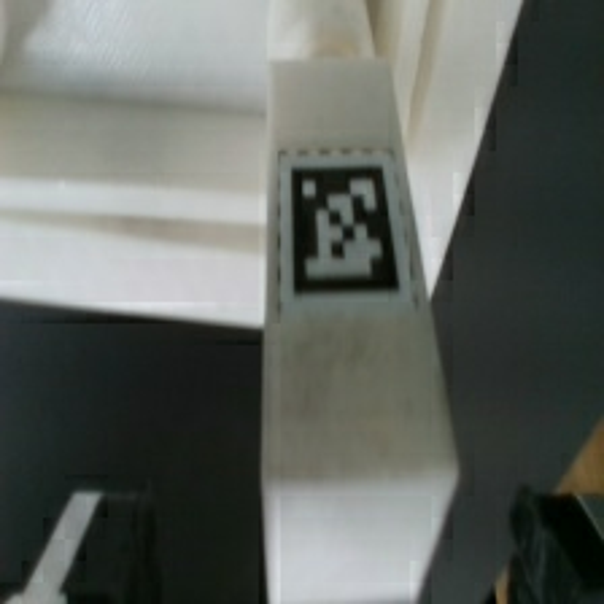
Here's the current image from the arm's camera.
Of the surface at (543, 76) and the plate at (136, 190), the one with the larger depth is the surface at (543, 76).
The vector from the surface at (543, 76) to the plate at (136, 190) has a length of fifteen centimetres.
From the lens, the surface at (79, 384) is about twenty-one centimetres away.
